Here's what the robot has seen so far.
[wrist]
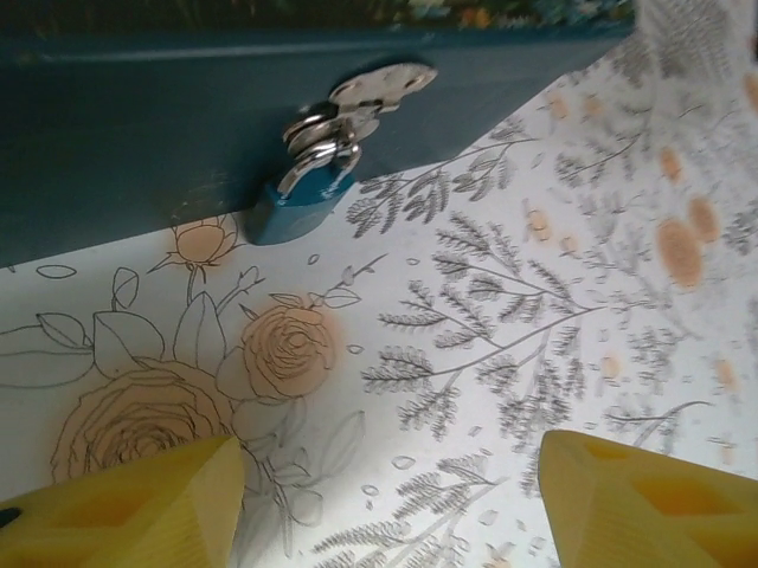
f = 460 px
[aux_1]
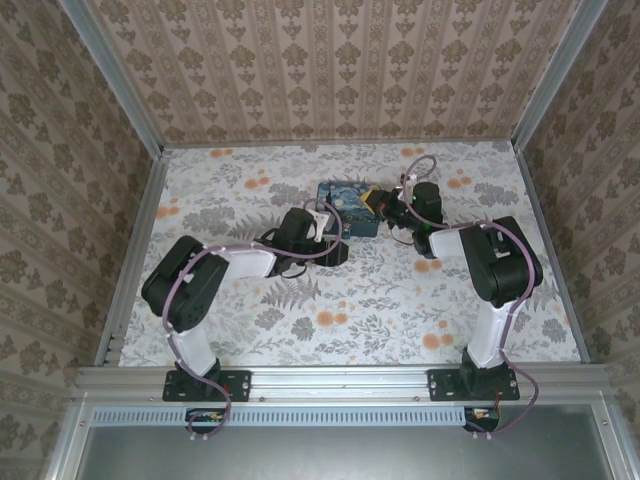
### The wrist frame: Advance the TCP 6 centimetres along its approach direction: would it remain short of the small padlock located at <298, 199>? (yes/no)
no

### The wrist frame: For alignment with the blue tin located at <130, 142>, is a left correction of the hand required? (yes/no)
yes

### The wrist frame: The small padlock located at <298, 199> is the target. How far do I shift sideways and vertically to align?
left: 2.3 centimetres and up: 4.1 centimetres

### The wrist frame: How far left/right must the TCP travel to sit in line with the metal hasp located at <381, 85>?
left: 0.2 centimetres

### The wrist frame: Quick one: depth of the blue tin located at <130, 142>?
7.2 centimetres

